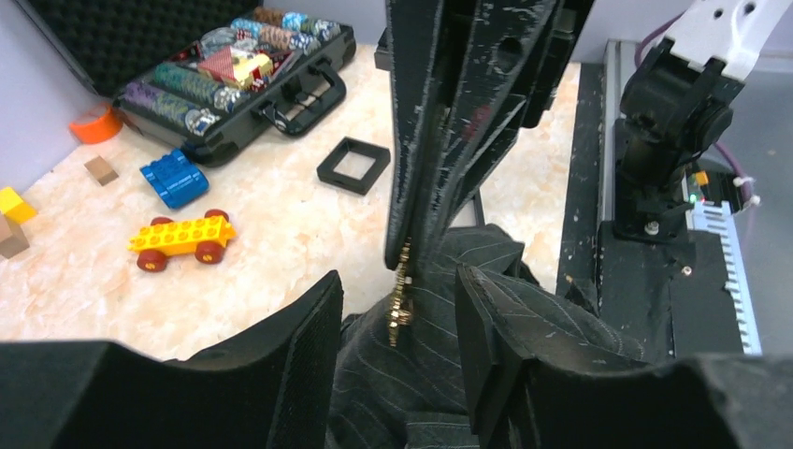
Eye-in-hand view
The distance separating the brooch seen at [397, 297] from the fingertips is 10 mm.
